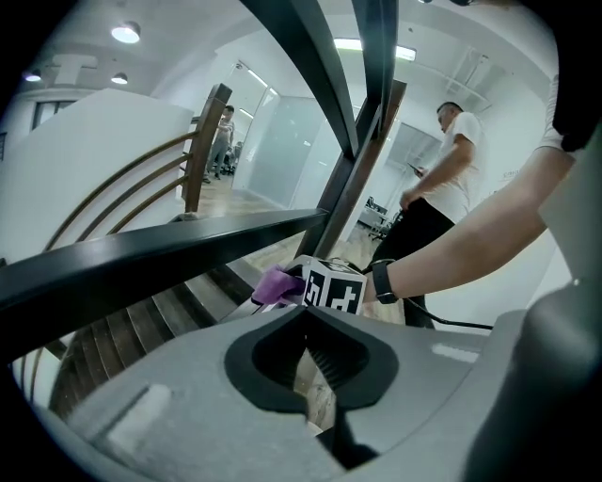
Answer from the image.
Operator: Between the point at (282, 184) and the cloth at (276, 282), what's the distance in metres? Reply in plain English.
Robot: The distance from the point at (282, 184) to the cloth at (276, 282) is 2.75 meters.
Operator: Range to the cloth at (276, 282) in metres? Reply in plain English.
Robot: From where the picture was taken, the cloth at (276, 282) is about 0.29 meters away.
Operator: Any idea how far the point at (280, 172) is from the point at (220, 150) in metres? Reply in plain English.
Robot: The distance from the point at (280, 172) to the point at (220, 150) is 1.63 meters.
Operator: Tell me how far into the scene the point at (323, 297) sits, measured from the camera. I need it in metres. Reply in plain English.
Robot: In camera coordinates, the point at (323, 297) has a depth of 0.18 meters.
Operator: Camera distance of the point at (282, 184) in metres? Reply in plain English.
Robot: By my estimate, the point at (282, 184) is 2.75 meters from the camera.
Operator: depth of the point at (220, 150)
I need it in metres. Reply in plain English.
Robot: The range from the camera to the point at (220, 150) is 2.74 meters.
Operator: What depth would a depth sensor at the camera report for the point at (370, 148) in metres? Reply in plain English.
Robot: The estimated depth of the point at (370, 148) from the camera is 0.48 meters.
